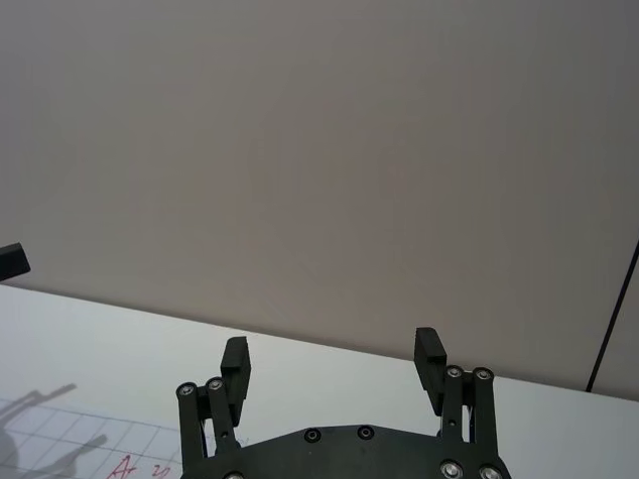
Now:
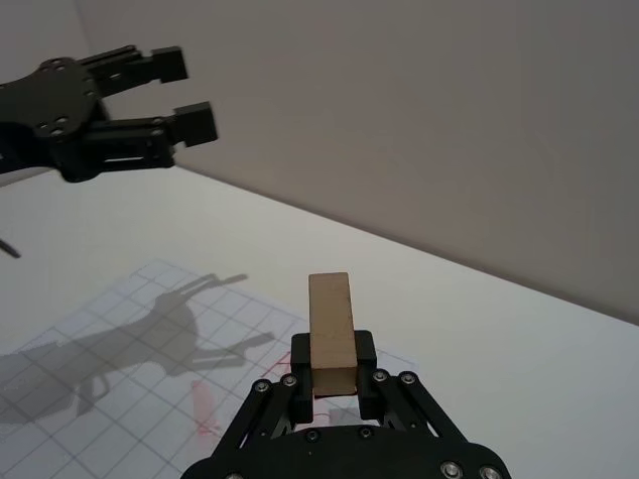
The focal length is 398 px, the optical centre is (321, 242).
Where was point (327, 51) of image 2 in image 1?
[142, 180]
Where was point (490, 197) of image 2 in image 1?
[289, 286]
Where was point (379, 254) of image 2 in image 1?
[209, 346]
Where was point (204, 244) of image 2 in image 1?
[25, 367]
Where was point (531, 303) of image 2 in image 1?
[332, 364]
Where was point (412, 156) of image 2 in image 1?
[226, 260]
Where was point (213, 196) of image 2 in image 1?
[34, 314]
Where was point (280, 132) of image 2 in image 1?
[105, 246]
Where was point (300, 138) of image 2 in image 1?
[126, 251]
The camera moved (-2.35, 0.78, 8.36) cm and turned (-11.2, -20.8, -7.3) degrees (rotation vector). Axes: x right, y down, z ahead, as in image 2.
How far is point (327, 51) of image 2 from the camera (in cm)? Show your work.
In image 1: (142, 180)
Lens distortion: small
With the camera's turn undone = (142, 180) rotated by (11.2, 20.8, 7.3) degrees = (306, 92)
Disparity in y = 92 - 51 = 41 px
Pixels from centre = 92 - 242 = -150 px
Depth = (focal length * move down - pixels from centre * move ahead) / disparity = (398 * 0.78 - (-150) * 8.36) / 41 = (310.44 - (-1254)) / 41 = 1564.44 / 41 = 38.2 cm
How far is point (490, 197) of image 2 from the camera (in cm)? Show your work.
In image 1: (289, 286)
Lens distortion: small
With the camera's turn undone = (289, 286) rotated by (11.2, 20.8, 7.3) degrees = (436, 212)
Disparity in x = 436 - 490 = -54 px
Pixels from centre = 436 - 321 = 115 px
Depth = (focal length * move right - pixels from centre * move ahead) / disparity = (398 * (-2.35) - 115 * 8.36) / (-54) = (-935.3 - 961.4) / (-54) = -1896.7 / (-54) = 35.1 cm
